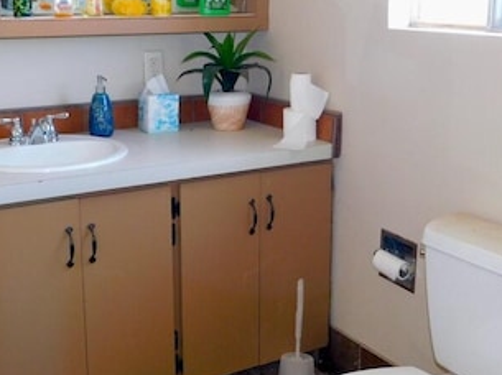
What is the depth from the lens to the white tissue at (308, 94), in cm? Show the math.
Edges: (308, 74), (308, 118)
Physical size parallel to the image plane ≈ 14.7 cm
Size in the image = 118 − 74 = 44 px
Focal length ≈ 720 px
Distance from the camera = focal length × physical size / size in the image = 720 × 14.7 / 44 = 240.5 cm
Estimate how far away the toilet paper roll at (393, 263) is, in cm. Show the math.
Edges: (372, 257), (409, 276)
Physical size parallel to the image plane ≈ 12.4 cm
Size in the image = √((409 − 372)² + (276 − 257)²) = 42 px
Distance from the camera = focal length × physical size / size in the image = 720 × 12.4 / 42 = 212.6 cm
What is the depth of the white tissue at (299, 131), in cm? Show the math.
Edges: (290, 107), (290, 149)
Physical size parallel to the image plane ≈ 13.8 cm
Size in the image = 149 − 107 = 42 px
Distance from the camera = focal length × physical size / size in the image = 720 × 13.8 / 42 = 236.6 cm
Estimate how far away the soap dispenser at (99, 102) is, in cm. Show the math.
Edges: (101, 75), (101, 137)
Physical size parallel to the image plane ≈ 20.9 cm
Size in the image = 137 − 75 = 62 px
Distance from the camera = focal length × physical size / size in the image = 720 × 20.9 / 62 = 242.7 cm
